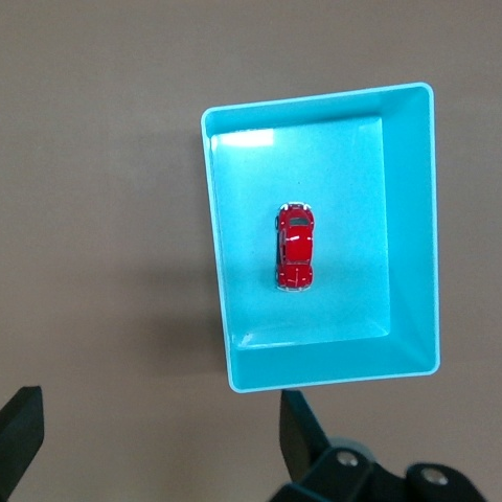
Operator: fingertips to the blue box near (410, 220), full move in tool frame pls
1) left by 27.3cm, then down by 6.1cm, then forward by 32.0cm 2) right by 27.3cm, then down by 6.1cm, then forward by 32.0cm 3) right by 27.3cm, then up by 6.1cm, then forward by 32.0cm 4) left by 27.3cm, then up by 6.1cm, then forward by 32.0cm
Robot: 3)
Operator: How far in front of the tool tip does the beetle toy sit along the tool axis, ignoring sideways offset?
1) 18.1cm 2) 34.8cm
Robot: 2)
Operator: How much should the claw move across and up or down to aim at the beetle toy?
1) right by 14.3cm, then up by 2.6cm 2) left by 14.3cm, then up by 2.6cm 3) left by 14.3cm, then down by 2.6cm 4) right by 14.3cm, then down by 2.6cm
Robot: 1)
